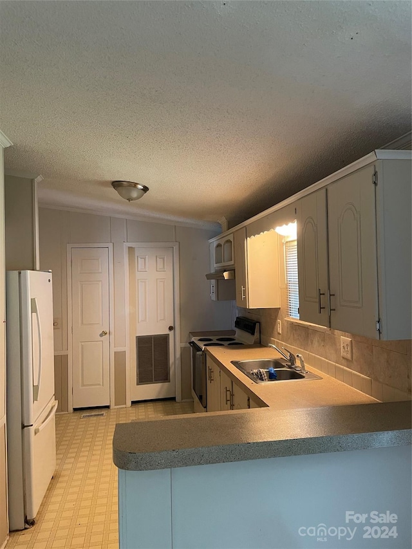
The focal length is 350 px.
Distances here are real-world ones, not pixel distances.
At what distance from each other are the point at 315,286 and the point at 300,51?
1.20 meters

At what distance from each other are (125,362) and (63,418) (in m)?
0.92

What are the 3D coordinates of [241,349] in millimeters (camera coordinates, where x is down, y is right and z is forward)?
(714, 339, 3365)

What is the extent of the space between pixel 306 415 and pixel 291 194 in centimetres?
188

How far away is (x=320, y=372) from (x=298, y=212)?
3.77 ft

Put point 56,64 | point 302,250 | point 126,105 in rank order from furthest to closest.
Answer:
point 302,250 → point 126,105 → point 56,64

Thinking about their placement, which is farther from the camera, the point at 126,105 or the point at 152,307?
the point at 152,307

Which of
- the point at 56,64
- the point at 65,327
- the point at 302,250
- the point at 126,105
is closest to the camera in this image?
the point at 56,64

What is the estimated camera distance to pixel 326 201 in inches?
72.0

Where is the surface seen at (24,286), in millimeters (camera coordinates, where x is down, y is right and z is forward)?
(80, -1183, 2309)

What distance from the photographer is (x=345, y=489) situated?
4.37 feet

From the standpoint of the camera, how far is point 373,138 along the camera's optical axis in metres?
1.71

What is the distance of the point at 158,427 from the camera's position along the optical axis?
1.37 m

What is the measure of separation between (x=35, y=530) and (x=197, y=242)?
3.36 m

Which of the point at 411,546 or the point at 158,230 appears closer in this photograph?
the point at 411,546

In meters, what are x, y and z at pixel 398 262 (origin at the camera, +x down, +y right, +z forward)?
(-0.05, 0.78, 1.44)

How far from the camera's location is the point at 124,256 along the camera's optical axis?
4496 millimetres

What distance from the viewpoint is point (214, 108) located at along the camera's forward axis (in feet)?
4.96

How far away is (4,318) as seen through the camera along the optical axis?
2.17 m

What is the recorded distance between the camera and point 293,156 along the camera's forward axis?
2010 millimetres

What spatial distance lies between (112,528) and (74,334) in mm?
2511

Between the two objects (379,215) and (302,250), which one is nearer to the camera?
(379,215)

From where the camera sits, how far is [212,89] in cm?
136
